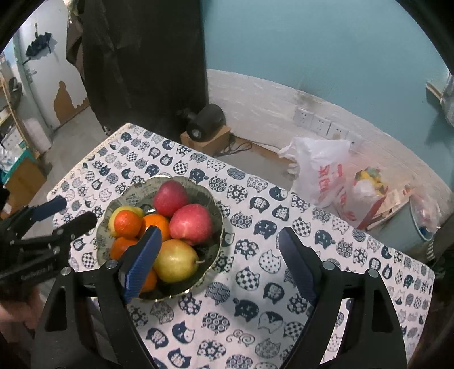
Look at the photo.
After a 180-degree roll of the camera about its lens axis, is the large red apple @ [191, 224] pictured to the right or left of the orange @ [120, 243]?

Left

Should a rope on the green patterned bowl @ [139, 195] be pulled rightwards to centre it in the frame?

Yes

Knock the orange @ [120, 243] into the large red apple @ [191, 224]: which way does the large red apple @ [191, 224] go on camera, right or left?

Right

